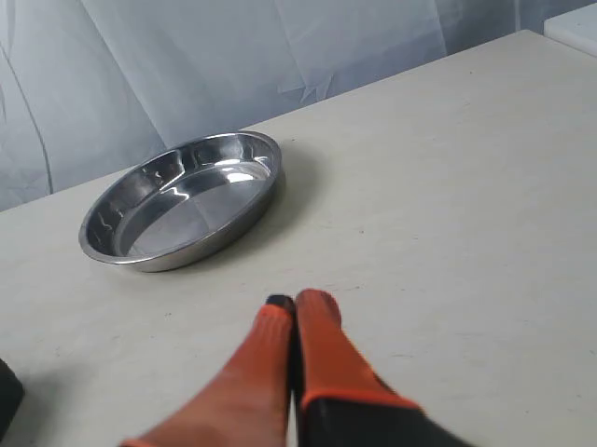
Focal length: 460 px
Input: Check if the spot at pixel (x=525, y=345) is closer to camera than the spot at pixel (x=76, y=298). (yes/no)
Output: Yes.
Input: How far away from the viewer does the spot at pixel (x=107, y=370) sit in meters?
Output: 0.374
Input: Could you estimate how far the spot at pixel (x=132, y=182) is from the camera in meters?
Output: 0.575
